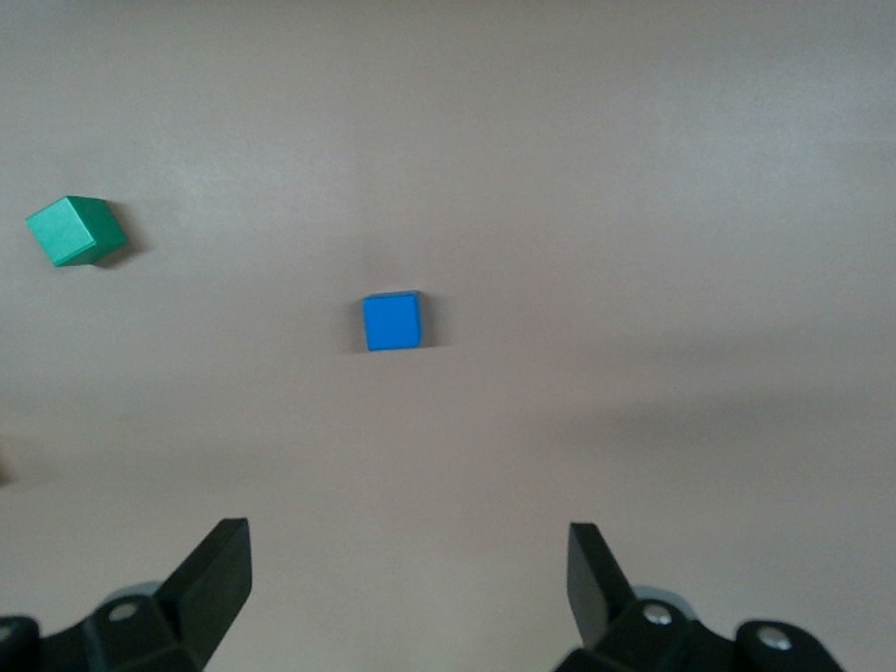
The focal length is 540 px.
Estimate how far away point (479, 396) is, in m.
0.565
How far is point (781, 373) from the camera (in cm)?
55.6
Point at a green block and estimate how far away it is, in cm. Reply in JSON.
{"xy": [77, 228], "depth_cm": 48.4}
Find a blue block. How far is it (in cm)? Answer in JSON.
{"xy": [392, 319], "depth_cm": 50.0}
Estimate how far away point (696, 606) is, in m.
0.605
